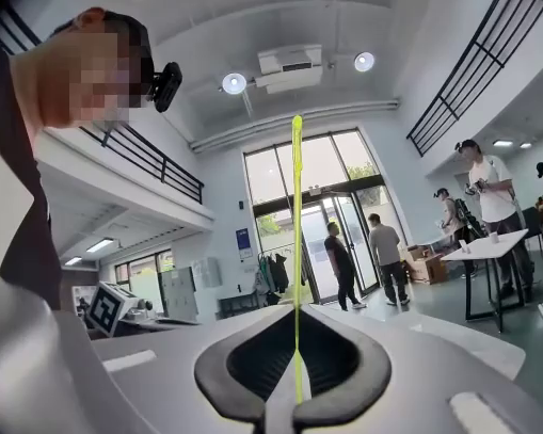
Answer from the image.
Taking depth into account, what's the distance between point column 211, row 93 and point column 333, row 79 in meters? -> 3.41
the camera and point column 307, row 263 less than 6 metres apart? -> yes
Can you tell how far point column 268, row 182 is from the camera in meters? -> 4.20
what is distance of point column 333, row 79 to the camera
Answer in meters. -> 3.67
